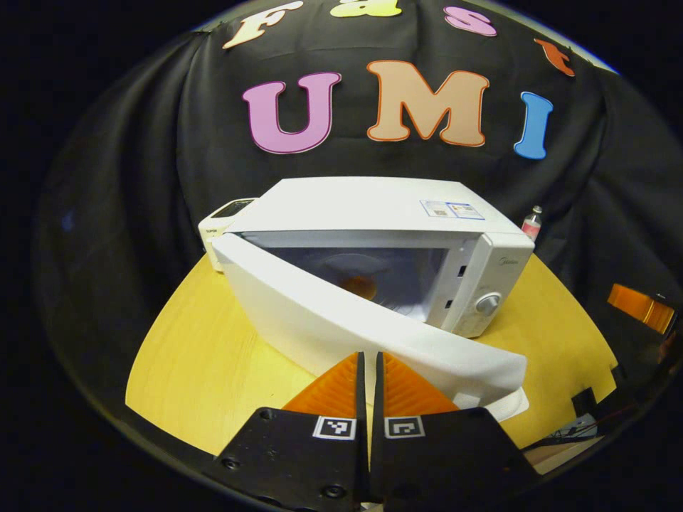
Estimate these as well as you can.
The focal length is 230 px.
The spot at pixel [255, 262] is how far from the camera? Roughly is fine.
That's 0.22m.
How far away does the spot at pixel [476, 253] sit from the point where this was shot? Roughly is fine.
The camera is 0.25m from the spot at pixel [476, 253].
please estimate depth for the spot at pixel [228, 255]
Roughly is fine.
It's 0.23m away.
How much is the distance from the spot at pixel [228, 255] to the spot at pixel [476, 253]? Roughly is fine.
0.30m
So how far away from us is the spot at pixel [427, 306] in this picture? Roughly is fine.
Maybe 0.36m.
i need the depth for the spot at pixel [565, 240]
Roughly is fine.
Maybe 0.60m.
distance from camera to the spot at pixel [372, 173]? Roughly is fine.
0.63m or so.
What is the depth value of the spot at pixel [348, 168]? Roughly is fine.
It's about 0.63m away.
